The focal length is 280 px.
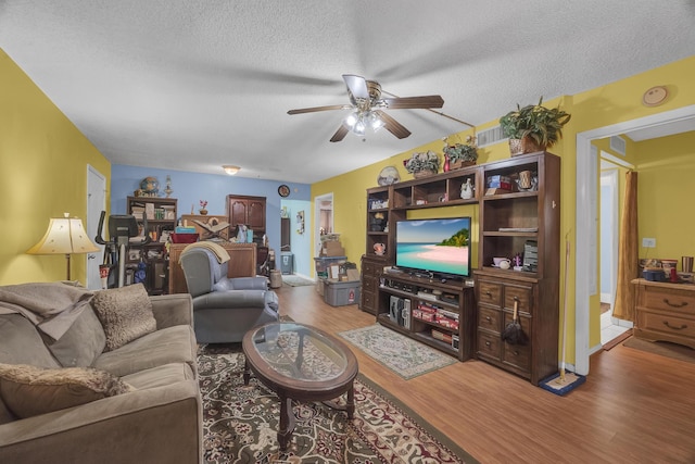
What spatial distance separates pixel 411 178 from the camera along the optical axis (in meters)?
4.19

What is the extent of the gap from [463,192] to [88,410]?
317 cm

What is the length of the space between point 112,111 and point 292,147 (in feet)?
6.49

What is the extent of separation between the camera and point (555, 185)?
248cm

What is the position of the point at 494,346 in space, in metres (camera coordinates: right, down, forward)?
(1.36, 1.05, 2.62)

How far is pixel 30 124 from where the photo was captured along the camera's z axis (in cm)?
226

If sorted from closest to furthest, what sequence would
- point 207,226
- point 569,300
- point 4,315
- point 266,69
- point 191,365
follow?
point 4,315 → point 191,365 → point 266,69 → point 569,300 → point 207,226

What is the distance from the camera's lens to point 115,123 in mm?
3188

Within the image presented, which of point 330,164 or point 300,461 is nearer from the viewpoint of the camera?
point 300,461

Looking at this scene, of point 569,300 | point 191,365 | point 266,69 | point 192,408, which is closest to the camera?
point 192,408

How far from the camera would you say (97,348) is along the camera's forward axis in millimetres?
1773

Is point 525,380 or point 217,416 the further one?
point 525,380

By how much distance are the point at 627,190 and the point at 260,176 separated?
6103 mm

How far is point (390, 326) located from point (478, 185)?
1978mm

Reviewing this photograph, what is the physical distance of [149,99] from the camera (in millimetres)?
2605

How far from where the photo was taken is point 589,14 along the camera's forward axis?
1562mm

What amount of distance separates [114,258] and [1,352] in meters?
2.92

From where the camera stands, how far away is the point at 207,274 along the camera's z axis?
9.50 ft

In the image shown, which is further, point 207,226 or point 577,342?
point 207,226

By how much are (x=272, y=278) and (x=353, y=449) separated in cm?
477

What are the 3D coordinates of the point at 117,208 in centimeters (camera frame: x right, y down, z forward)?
(-422, -44, 522)

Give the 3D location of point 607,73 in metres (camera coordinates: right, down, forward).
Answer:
(1.96, -1.19, 2.14)

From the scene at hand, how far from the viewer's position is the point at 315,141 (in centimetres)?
379
